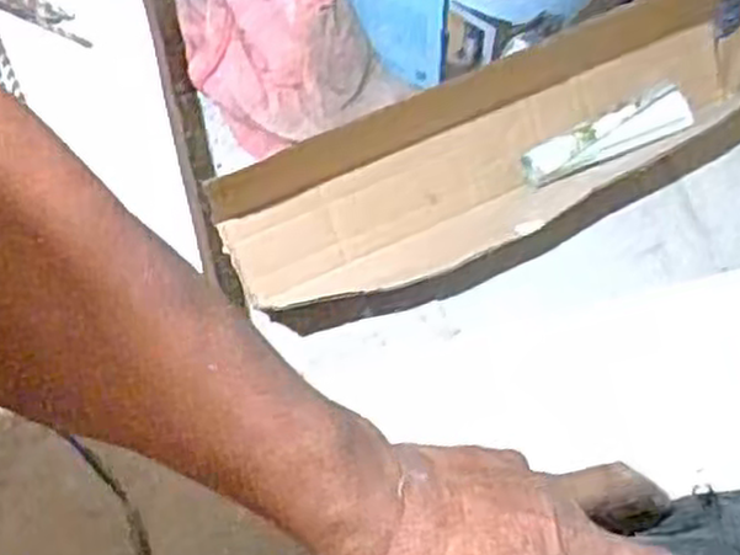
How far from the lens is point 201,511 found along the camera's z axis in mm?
561

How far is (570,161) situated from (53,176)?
57.9cm

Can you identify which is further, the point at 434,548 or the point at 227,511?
the point at 227,511

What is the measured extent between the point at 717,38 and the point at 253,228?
0.440 m

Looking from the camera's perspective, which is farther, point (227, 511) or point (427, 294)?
point (427, 294)

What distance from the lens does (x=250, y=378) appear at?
33.3cm

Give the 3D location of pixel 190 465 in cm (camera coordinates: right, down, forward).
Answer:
(-6.5, 6.8, 33.6)

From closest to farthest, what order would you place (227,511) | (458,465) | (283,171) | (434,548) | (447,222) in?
(434,548)
(458,465)
(227,511)
(283,171)
(447,222)

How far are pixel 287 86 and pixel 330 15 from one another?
76mm

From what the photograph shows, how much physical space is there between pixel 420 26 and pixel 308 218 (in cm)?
19.1

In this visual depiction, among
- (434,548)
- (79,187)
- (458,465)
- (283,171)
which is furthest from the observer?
(283,171)

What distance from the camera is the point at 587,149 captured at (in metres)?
0.795

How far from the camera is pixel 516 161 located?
0.815 m

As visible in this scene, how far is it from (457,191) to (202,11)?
0.307m

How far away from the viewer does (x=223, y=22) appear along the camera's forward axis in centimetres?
88.5

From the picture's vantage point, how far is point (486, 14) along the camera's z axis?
2.545ft

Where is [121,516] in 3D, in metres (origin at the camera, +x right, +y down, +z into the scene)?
(-0.152, 0.146, 0.569)

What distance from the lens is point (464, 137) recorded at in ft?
2.612

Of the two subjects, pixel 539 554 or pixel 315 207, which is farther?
pixel 315 207

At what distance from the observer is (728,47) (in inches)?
33.76

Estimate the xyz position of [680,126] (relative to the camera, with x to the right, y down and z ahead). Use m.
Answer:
(0.255, -0.125, 0.799)

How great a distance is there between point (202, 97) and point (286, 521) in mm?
588

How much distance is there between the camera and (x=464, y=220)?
0.793 metres
